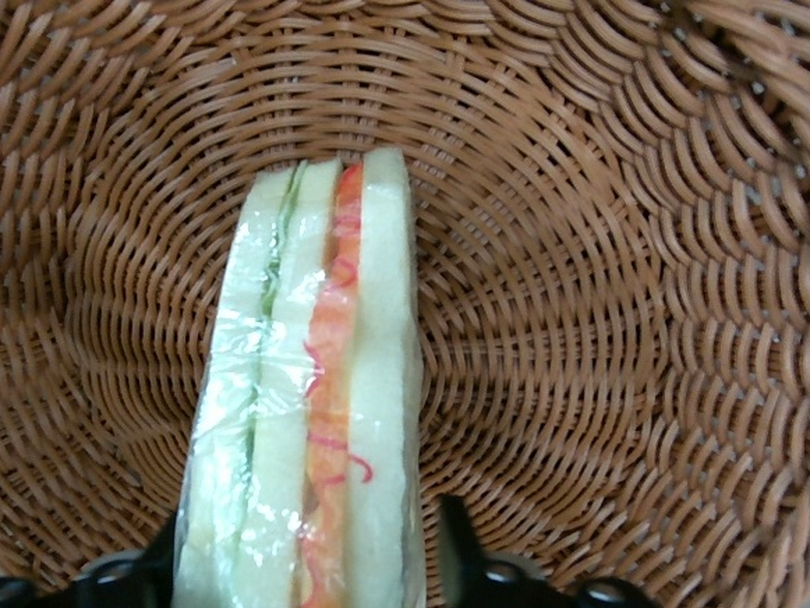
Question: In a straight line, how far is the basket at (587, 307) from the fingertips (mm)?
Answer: 105 millimetres from the fingertips.

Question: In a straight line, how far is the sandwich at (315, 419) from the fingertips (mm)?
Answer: 56 millimetres from the fingertips.

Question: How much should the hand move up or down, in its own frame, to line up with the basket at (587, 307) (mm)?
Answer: The gripper should go 61 millimetres up.

